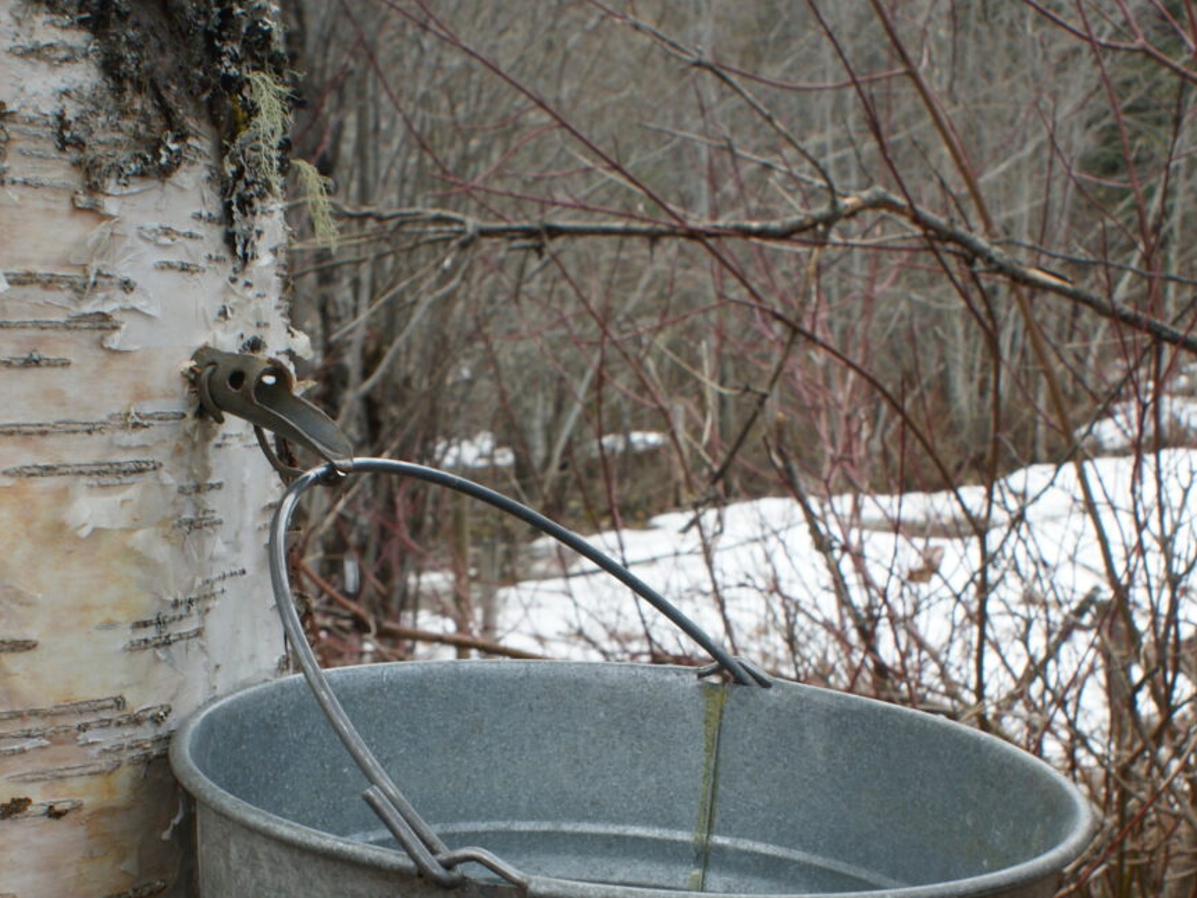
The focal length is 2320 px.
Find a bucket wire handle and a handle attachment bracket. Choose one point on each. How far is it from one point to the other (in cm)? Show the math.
Bucket wire handle: pixel (346, 731), depth ≈ 70.1 cm
Handle attachment bracket: pixel (270, 406), depth ≈ 80.3 cm
Difference across the image ≈ 12.0 cm
Depth difference = 80.3 - 70.1 = 10.2 cm
Straight-line distance = √(difference across the image² + depth difference²) = √(12.0² + 10.2²) = 15.7 cm
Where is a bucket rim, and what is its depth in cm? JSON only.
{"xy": [627, 890], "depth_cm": 68.1}
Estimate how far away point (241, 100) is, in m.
0.810
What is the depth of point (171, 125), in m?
0.777
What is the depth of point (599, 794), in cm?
96.4
